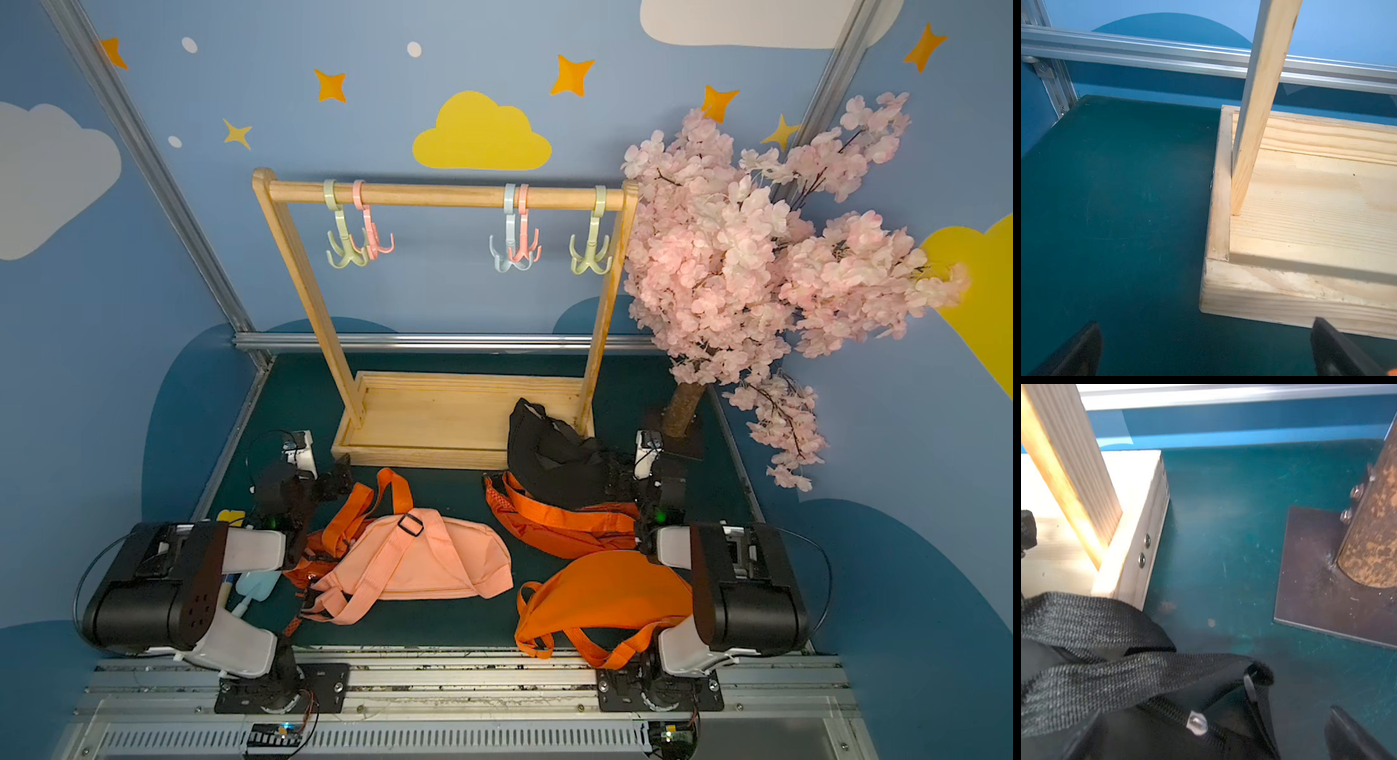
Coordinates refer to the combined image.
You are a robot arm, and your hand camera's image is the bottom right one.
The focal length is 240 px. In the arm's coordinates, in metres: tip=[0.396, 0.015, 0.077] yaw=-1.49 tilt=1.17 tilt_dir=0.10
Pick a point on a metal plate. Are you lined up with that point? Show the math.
Metal plate: at (1367, 608)
Spot straight below the gripper: (1220, 755)
Gap right in the picture ≈ 0.123 m
Gap up in the picture ≈ 0.098 m
Picture right, in the arm's axes = (cos(yaw), sin(yaw)) = (cos(-1.49), sin(-1.49)) = (0.081, -0.997)
Picture up, in the arm's axes = (-sin(yaw), cos(yaw)) = (0.997, 0.081)
Move = gap right × picture right + gap up × picture up = 0.123 × (0.081, -0.997) + 0.098 × (0.997, 0.081) = (0.108, -0.115) m
New position = tip + move = (0.396, 0.015) + (0.108, -0.115) = (0.504, -0.100) m
Distance to move = √(0.108² + (-0.115)²) = 0.158 m
Lined up (within 0.02 m)? 0.158 ≥ 0.02, so no
